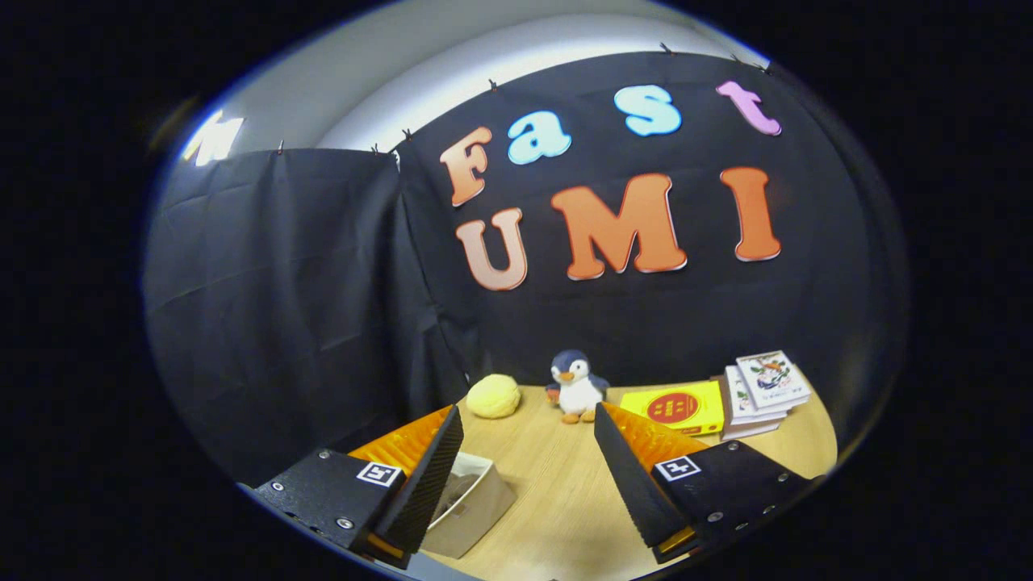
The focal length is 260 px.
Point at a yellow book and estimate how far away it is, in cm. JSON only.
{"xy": [683, 406], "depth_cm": 50.7}
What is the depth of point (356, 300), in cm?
90.2
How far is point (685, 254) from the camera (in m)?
0.632
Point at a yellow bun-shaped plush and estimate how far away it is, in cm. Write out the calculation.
Location: (493, 398)
Edges: (466, 396), (520, 396)
Size in the image = 520 - 466 = 54 px
Actual size ≈ 16.0 cm
Depth = focal length * actual size / size in the image = 260 * 16.0 / 54 = 77.0 cm
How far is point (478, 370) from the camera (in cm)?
123.5
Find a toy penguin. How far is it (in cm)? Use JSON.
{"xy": [575, 392], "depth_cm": 65.7}
